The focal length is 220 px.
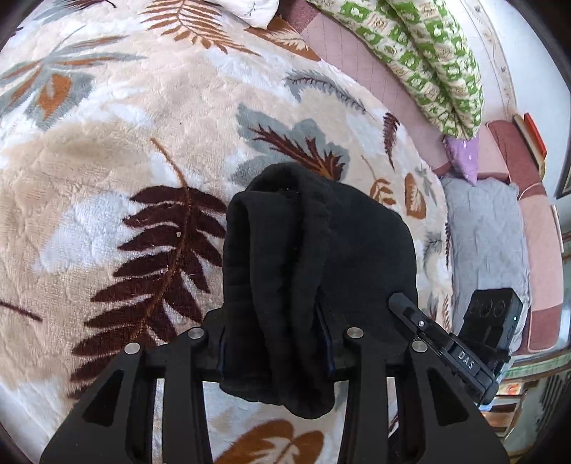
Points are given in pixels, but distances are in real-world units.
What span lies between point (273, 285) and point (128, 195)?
3.53 inches

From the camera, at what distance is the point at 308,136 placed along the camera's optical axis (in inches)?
8.49

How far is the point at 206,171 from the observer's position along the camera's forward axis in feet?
0.444

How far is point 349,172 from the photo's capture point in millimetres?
246

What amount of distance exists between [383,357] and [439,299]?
0.491 metres

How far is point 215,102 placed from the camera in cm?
15.3

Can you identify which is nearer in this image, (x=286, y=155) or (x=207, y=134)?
(x=207, y=134)

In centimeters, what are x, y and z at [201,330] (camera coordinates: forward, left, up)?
(7.9, 2.9, -3.9)

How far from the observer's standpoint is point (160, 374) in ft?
0.209

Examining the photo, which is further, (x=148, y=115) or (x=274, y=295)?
(x=148, y=115)

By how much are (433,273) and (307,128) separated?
1.330ft

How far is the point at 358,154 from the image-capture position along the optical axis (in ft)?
0.898

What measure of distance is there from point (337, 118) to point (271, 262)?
264 mm

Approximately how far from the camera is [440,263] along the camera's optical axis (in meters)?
0.434

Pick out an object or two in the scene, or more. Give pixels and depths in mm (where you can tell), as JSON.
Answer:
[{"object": "purple cushion", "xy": [464, 154]}, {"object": "grey cloth", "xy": [485, 232]}, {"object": "black pants", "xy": [286, 257], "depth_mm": 90}]

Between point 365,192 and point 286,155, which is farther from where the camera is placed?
point 365,192

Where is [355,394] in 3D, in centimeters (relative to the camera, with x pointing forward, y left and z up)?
(5.1, -2.5, -4.9)

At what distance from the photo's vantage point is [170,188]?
116mm
